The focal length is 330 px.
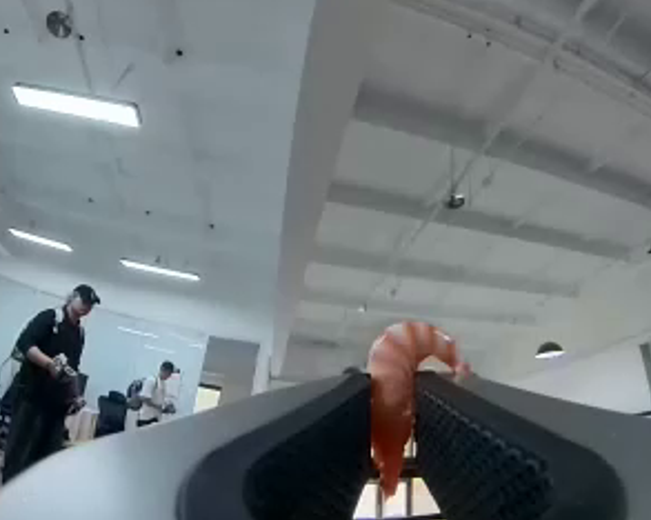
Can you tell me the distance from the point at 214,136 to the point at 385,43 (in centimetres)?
223.4

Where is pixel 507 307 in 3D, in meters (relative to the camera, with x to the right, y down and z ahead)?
(4.079, 1.184, 6.908)

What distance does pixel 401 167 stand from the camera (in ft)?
12.424

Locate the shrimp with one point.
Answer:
[396, 383]

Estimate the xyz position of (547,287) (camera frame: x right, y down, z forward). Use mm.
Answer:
(4561, 692, 6031)

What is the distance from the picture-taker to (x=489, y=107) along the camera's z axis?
273.9 cm

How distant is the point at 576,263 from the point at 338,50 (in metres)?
6.389

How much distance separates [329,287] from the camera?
6.903 metres

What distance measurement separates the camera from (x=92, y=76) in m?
3.034

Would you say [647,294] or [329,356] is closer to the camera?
[647,294]

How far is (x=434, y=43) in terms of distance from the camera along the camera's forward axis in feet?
7.414

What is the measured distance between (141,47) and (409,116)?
8.823ft

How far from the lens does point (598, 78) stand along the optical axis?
195.0 centimetres

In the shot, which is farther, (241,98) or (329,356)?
(329,356)

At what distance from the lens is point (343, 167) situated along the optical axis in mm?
3931

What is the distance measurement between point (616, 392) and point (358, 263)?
18.983ft

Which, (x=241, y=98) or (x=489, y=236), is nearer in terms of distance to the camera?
(x=241, y=98)

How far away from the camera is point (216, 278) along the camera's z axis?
692.7cm
